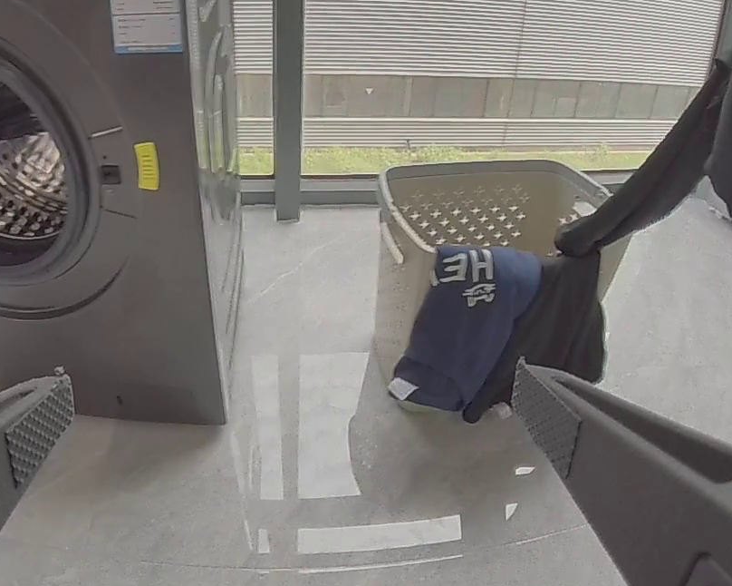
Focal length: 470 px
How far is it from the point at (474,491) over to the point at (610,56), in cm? 120.7 cm
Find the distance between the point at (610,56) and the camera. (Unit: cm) 120.8 cm
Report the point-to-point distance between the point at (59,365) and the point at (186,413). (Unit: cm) 20.4 cm
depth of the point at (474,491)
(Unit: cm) 72.4 cm
